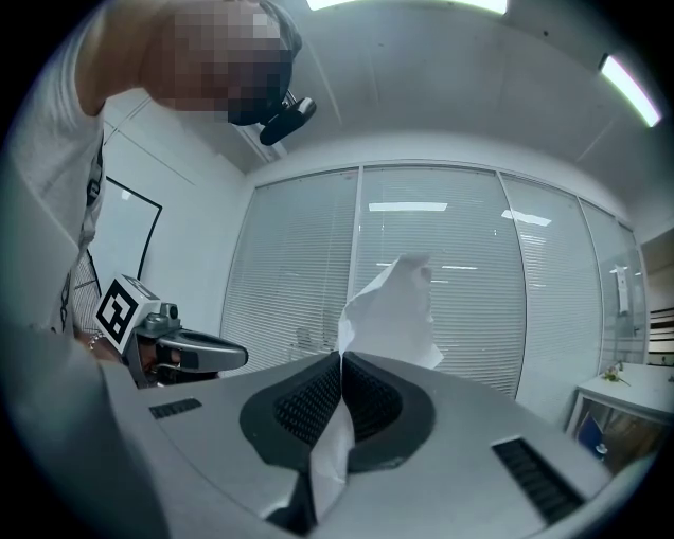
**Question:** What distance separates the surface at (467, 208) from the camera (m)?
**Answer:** It's 0.909 m away.

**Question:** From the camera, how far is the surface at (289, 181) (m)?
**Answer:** Maybe 1.450 m.

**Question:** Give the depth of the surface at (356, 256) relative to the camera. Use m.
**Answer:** About 1.075 m from the camera.

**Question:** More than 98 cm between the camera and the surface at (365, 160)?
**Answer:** yes

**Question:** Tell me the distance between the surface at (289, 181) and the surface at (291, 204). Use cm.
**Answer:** Around 31.5 cm.

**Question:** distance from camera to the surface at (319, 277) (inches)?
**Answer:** The camera is 44.1 in from the surface at (319, 277).

